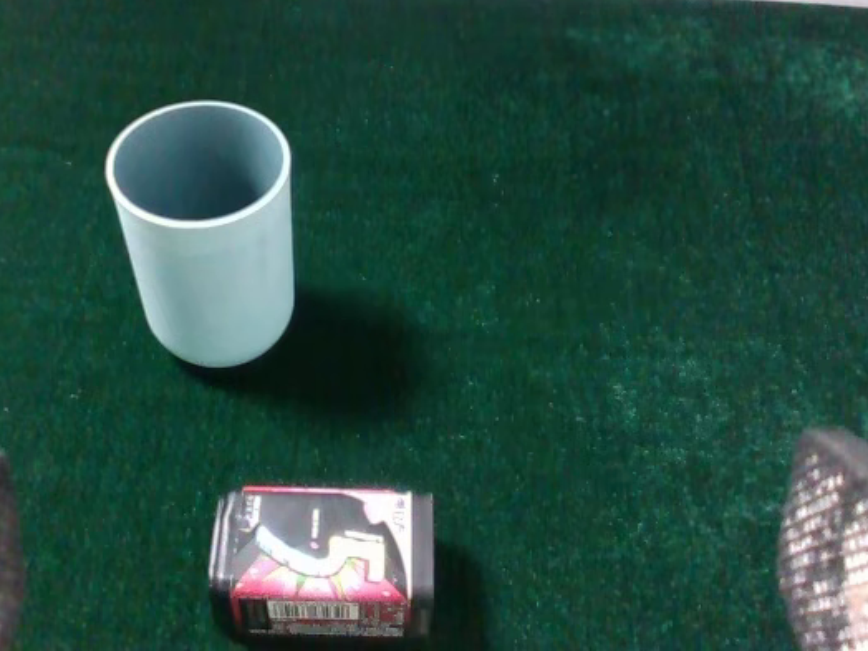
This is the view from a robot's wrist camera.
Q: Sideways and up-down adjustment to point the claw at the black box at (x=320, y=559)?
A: Left 2 cm / down 16 cm.
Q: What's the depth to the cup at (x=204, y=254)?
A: 38 cm.
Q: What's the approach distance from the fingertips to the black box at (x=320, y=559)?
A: 18 cm.
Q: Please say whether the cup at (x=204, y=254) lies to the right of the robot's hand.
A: Nope.
